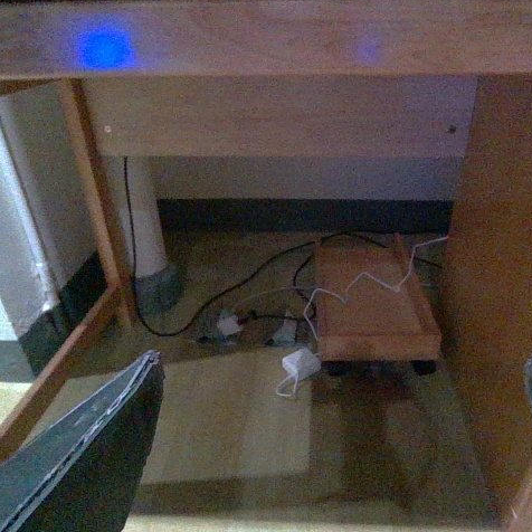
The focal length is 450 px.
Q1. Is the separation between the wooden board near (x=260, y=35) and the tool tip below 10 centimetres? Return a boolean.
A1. False

